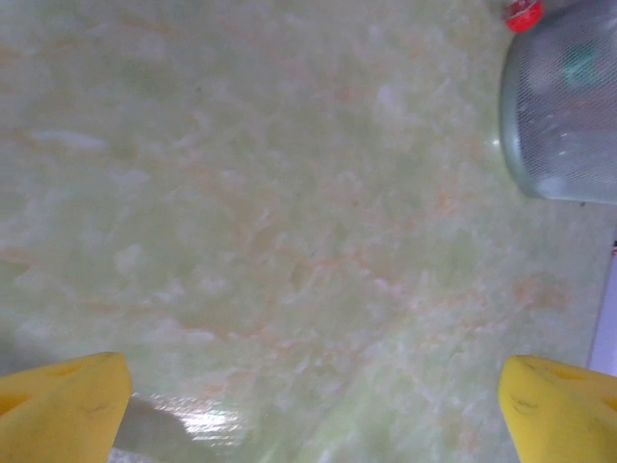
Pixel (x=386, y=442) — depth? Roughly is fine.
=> 34 centimeters or so.
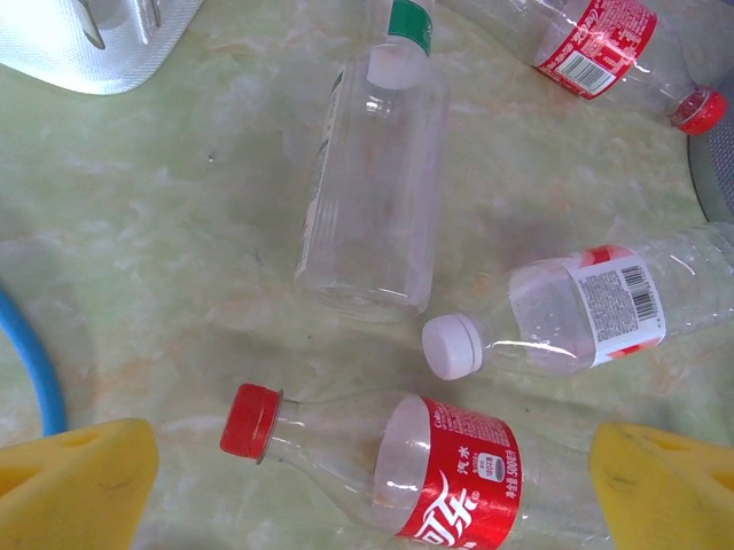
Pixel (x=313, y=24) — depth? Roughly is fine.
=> 29 centimeters or so.
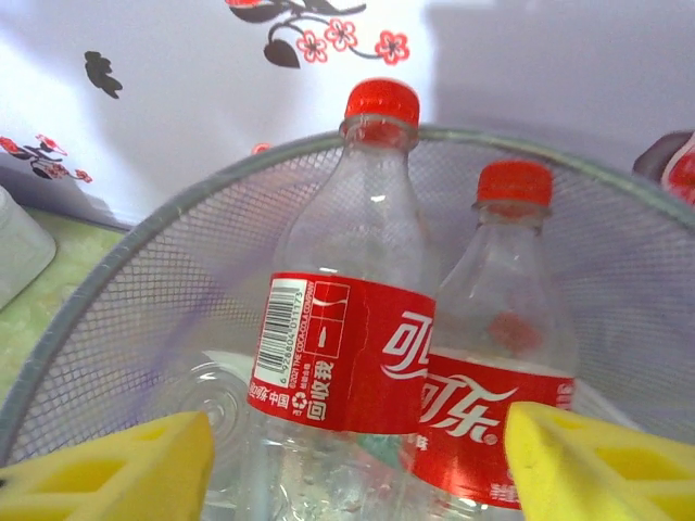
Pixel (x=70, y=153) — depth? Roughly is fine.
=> 46 centimeters or so.
